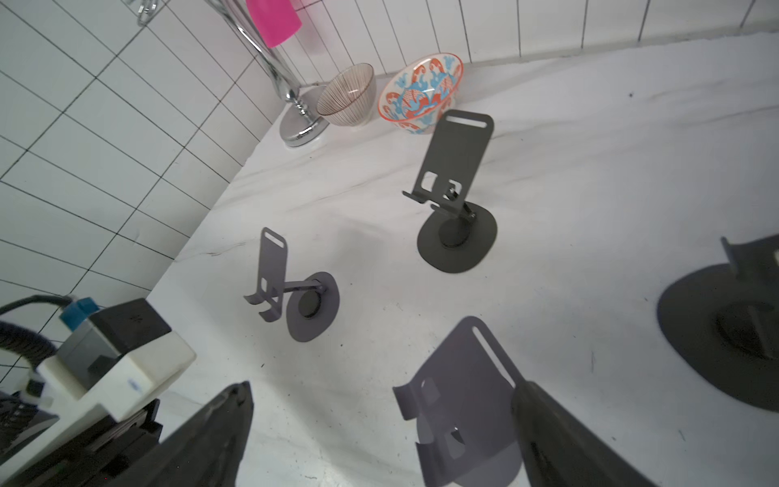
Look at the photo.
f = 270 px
In this picture, the edge-on phone stand at (315, 300) is left of the gripper or right?

left

Along the approach axis only, how far from the fingertips to the edge-on phone stand at (315, 300), in cm? Number only.

22

